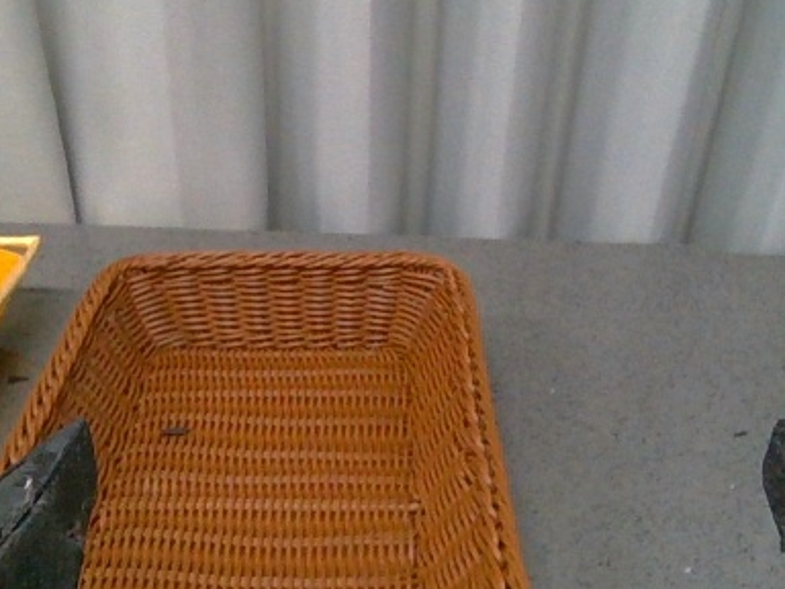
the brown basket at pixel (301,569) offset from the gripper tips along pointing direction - 0.195 metres
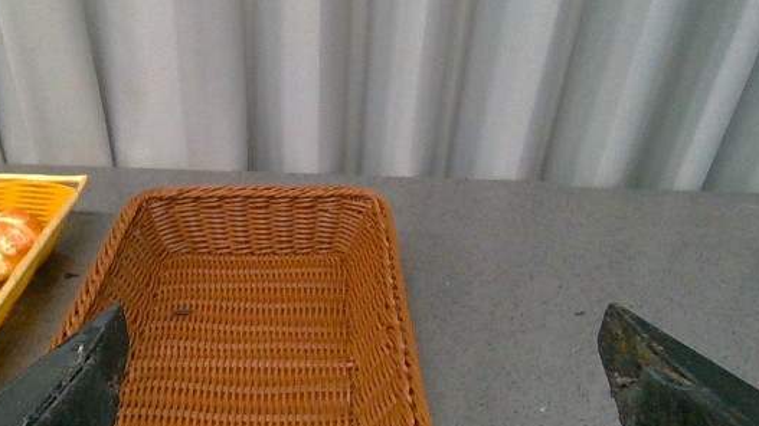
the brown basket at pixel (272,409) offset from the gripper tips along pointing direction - 0.196 metres
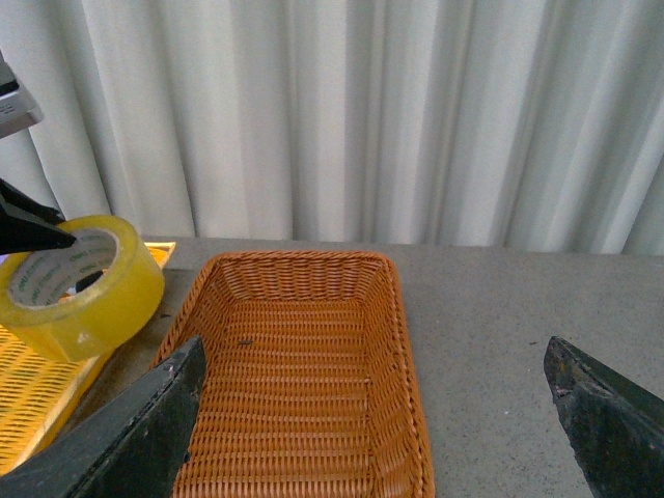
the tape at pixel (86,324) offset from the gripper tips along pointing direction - 0.138 metres
